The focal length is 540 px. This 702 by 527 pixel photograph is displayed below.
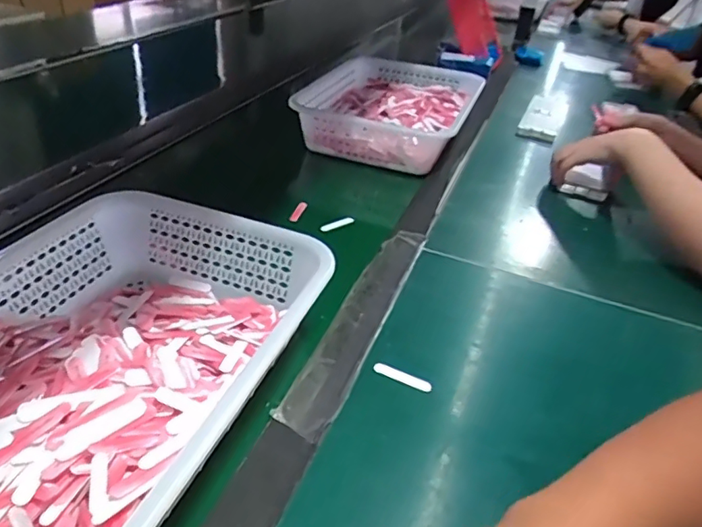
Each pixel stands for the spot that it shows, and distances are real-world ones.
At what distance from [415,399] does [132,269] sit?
32.2cm

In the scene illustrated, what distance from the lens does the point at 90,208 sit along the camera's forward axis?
52.2 centimetres

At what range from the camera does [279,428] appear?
16.49 inches

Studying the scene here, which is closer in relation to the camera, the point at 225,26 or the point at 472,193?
the point at 472,193

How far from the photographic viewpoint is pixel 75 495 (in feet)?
1.018

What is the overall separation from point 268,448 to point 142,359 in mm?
114

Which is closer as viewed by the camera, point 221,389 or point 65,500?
point 65,500

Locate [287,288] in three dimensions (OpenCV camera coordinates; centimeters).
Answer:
(-6.2, 2.4, 52.9)

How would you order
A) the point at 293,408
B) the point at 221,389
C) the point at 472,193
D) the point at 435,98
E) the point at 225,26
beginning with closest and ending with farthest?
the point at 221,389
the point at 293,408
the point at 472,193
the point at 435,98
the point at 225,26

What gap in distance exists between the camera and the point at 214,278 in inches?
21.75

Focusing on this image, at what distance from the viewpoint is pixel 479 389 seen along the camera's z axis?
0.483 m

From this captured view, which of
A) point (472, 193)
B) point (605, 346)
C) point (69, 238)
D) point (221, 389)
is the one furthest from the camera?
point (472, 193)

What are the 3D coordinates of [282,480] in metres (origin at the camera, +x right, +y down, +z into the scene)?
(-0.049, 0.154, 0.383)

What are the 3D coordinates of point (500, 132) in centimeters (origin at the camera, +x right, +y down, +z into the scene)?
(28.9, -25.5, 107.8)

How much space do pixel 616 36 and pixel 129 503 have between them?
2343 millimetres

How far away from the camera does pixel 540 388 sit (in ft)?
1.627

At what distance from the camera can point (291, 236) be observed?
1.670ft

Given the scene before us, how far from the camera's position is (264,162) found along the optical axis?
2.809ft

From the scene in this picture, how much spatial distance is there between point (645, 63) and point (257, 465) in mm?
1427

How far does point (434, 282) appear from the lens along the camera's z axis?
617mm

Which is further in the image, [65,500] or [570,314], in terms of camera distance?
[570,314]

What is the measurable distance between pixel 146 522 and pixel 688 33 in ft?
5.850

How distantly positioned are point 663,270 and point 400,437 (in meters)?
0.460
